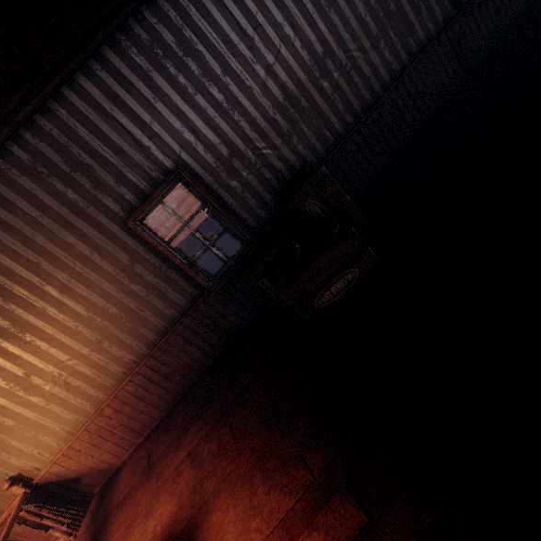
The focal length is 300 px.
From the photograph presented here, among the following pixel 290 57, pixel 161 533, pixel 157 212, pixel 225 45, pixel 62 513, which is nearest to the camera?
pixel 161 533

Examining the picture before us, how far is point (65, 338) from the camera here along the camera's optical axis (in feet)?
12.9

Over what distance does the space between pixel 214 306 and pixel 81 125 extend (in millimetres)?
2860

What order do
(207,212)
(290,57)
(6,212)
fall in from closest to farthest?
(6,212) < (290,57) < (207,212)

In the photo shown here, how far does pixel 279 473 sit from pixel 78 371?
317 centimetres

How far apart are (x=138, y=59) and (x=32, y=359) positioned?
159 inches

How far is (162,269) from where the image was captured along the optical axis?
13.6 feet

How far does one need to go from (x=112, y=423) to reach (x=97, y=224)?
9.59ft

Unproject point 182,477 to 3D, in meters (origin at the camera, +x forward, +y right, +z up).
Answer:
(3.35, -1.00, -2.34)

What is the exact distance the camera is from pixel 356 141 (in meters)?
4.68

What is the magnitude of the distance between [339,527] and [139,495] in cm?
295

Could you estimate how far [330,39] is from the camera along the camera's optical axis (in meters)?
4.25

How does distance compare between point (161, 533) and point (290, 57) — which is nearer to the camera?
point (161, 533)

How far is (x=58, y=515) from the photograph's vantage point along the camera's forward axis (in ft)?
14.4

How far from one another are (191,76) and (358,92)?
250cm

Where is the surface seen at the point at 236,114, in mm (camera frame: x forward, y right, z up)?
(4042, -476, 2135)

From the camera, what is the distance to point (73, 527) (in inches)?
167

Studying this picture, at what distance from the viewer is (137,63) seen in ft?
11.6

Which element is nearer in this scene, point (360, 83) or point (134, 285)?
point (134, 285)

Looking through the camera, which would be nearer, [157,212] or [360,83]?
[360,83]

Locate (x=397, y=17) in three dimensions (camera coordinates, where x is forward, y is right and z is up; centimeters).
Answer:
(451, 191, 383)

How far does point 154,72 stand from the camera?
143 inches

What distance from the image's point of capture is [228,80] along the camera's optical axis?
392 centimetres
